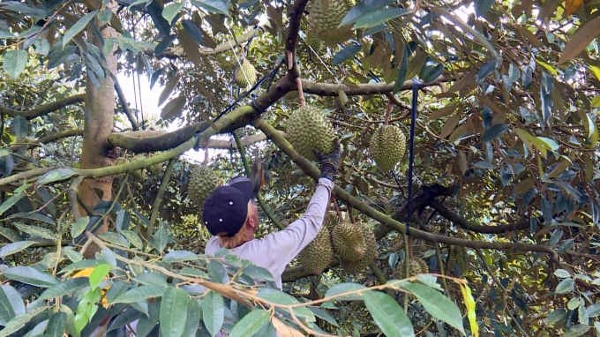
Estimate, in the real 3D scene, the distance from the black glove near (329, 161) to the black baseball cap near (228, 206). Answer: 0.5 m
distance from camera to the man near (244, 220)? Answer: 2.5 m
Tell me whether point (112, 155) is closer to the camera than the black rope near (411, 148). (Y/N) Answer: N
From where this photo was taken, how far away is the black baseball cap near (228, 206)? Answer: 2.4 m
How far off is point (96, 112) from whoever took this picture? Answer: 3.1 m
Find the distance between the tree branch near (382, 216) and the camera. Answer: 2.9 m
Depth estimate for the durian fruit near (310, 131), please. Answer: 2.6 m
